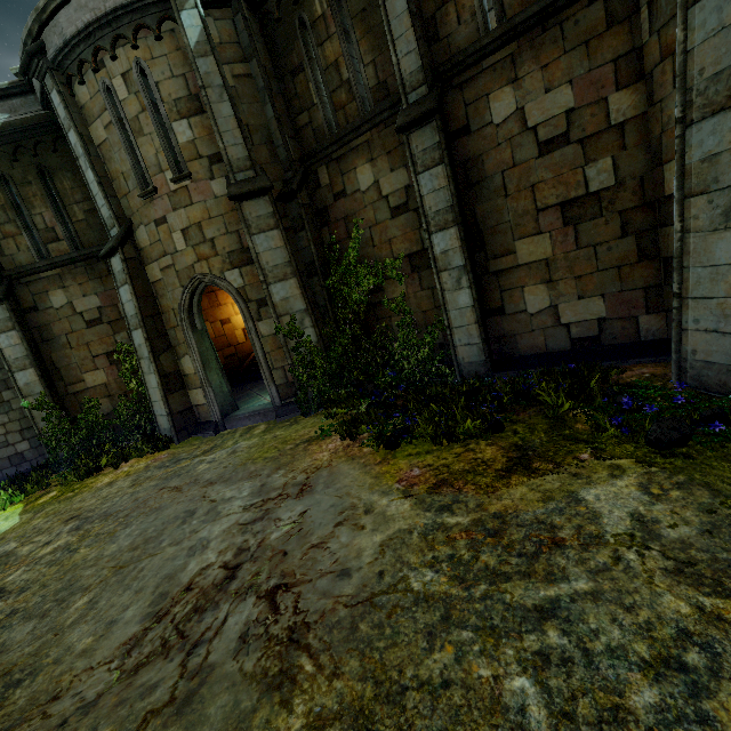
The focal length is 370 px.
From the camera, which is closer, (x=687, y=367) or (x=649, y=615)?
(x=649, y=615)

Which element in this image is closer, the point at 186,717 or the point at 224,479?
the point at 186,717

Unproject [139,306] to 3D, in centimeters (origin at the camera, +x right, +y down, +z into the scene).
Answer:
(-587, -153, 952)

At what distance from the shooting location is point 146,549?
5004 mm

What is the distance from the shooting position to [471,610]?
9.07ft

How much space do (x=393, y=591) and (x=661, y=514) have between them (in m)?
2.37

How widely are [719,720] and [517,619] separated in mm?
1026

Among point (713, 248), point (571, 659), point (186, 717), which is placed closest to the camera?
point (571, 659)

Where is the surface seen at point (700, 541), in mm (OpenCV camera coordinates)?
(2540, 1337, 2770)

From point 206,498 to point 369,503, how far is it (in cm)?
309

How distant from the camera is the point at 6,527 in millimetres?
7516

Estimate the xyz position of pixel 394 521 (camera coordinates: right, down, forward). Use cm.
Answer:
(32, 171, 402)

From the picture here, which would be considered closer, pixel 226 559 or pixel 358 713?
pixel 358 713

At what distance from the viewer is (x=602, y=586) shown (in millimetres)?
2643

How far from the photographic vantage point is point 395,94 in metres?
7.30

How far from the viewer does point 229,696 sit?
2627 millimetres

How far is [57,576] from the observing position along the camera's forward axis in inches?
199

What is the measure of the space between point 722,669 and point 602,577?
28.0 inches

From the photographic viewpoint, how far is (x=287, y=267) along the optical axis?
863cm

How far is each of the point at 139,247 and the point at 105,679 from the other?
951 centimetres

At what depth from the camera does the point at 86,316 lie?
1111cm

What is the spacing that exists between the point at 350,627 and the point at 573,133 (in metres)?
7.58

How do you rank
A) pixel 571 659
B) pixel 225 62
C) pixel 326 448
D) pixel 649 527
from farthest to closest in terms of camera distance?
pixel 225 62 > pixel 326 448 > pixel 649 527 > pixel 571 659
